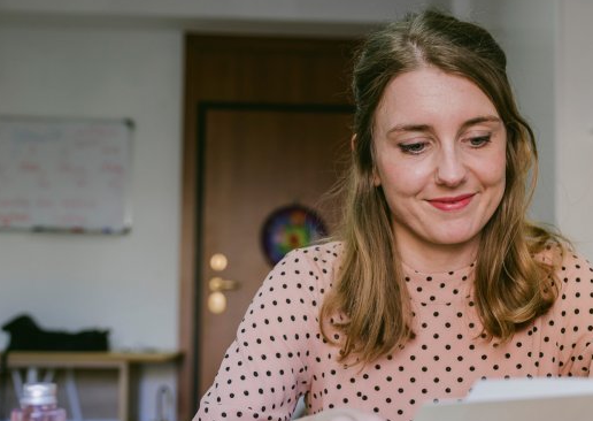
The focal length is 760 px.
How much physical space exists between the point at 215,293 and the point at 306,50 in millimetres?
1400

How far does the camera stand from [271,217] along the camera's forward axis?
407 cm

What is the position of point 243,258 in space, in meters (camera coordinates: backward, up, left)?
(-4.03, -0.25, 0.28)

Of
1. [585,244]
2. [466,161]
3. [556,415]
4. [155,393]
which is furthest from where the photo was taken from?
[155,393]

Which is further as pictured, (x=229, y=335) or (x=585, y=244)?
(x=229, y=335)

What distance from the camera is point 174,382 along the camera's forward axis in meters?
3.98

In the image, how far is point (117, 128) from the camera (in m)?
4.09

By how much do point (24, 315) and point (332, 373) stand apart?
8.98ft

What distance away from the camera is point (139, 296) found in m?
4.03

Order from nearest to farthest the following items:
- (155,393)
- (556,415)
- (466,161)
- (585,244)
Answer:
(556,415) → (466,161) → (585,244) → (155,393)

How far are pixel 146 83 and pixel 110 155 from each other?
44 centimetres

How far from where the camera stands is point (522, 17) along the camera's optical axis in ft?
8.47

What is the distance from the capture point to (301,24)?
155 inches

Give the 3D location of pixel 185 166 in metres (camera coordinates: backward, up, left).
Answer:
(-4.07, 0.23, 0.59)

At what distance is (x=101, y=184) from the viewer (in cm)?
405

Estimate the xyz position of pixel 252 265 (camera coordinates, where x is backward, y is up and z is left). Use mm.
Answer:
(-4032, -290, 234)

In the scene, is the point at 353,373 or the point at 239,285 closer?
the point at 353,373

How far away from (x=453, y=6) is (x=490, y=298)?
2.52 m

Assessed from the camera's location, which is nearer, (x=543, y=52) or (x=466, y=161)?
(x=466, y=161)

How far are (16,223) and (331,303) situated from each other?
3.23m

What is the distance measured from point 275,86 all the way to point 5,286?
5.81 feet

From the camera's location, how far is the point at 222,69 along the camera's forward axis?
13.6ft

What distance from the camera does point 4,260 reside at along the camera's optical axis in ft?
13.1
